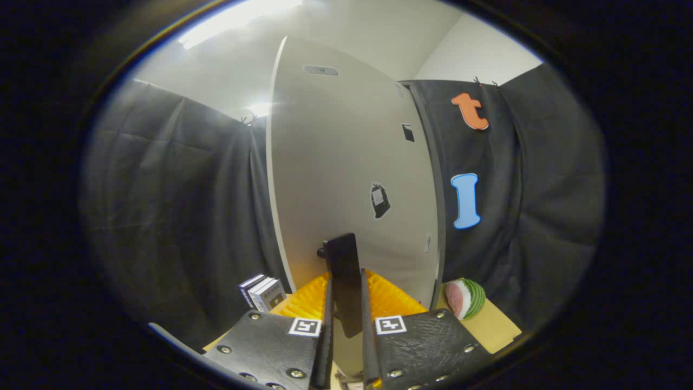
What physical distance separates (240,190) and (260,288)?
0.646m

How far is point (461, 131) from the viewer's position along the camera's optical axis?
0.711m

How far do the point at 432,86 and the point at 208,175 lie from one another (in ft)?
4.394

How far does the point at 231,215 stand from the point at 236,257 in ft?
0.867

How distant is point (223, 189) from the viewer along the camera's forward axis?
2.623 feet

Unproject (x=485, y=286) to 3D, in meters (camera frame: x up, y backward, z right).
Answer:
(-0.608, -0.741, 0.840)

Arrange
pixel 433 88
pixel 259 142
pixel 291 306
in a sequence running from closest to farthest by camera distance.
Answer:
pixel 291 306 → pixel 433 88 → pixel 259 142

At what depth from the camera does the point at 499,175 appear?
2.204ft

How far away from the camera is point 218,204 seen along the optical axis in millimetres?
752

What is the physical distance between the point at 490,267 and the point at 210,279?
1.522 meters

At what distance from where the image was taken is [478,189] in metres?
0.731

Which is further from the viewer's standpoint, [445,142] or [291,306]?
[445,142]

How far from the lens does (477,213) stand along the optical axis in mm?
744

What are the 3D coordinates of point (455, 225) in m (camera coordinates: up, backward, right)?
(-0.138, -0.793, 0.536)

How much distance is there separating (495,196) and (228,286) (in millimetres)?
1493

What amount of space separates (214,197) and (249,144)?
1.647ft

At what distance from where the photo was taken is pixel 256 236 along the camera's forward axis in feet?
3.044

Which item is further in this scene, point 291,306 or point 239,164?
point 239,164

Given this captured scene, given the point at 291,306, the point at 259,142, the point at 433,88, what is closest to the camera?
the point at 291,306

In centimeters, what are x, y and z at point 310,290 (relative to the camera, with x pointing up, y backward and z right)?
(-7.1, -10.8, -2.9)

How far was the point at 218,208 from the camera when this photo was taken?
749 millimetres

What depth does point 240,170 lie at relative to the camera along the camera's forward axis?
3.014ft
